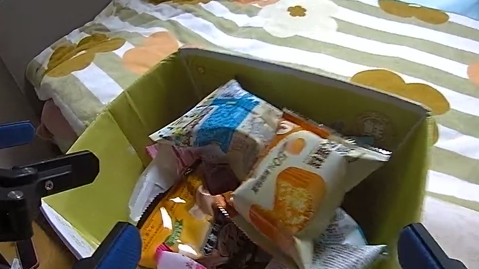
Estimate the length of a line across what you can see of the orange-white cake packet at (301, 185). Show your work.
Real size ≈ 10.6 cm
Edge pixels: (260, 245), (337, 134)
Size in pixels = √((337 − 260)² + (245 − 134)²) = 135 px
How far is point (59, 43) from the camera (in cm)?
88.0
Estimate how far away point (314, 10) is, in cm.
99.9
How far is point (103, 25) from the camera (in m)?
0.960
